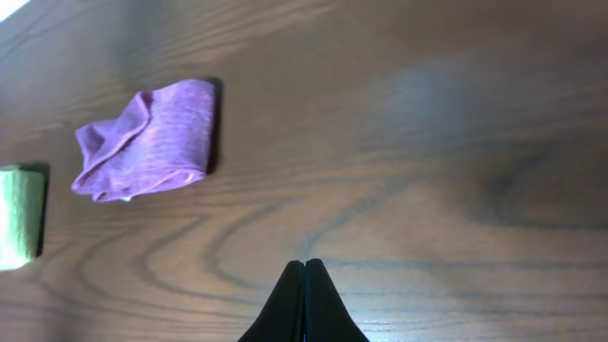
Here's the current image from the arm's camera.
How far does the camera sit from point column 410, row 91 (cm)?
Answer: 24.4
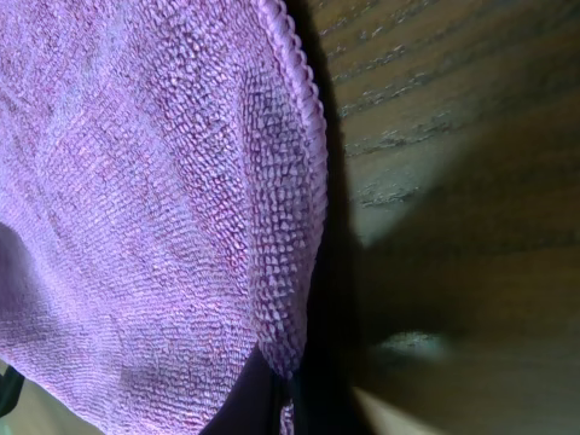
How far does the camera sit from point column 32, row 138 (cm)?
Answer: 14.6
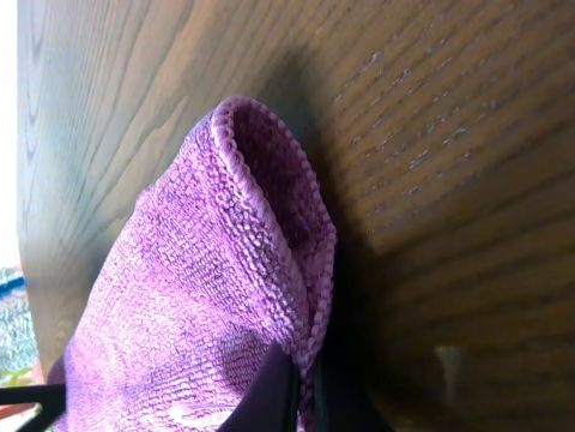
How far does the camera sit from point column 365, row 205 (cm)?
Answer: 7.6
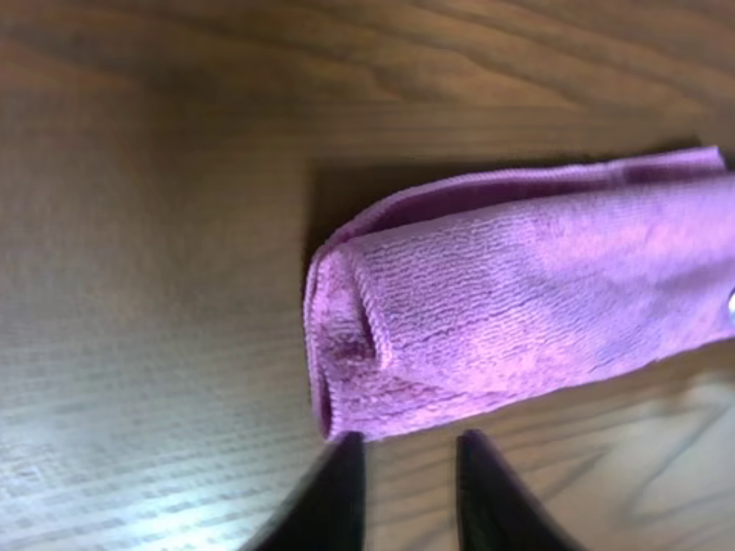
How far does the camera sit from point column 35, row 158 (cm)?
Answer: 15.2
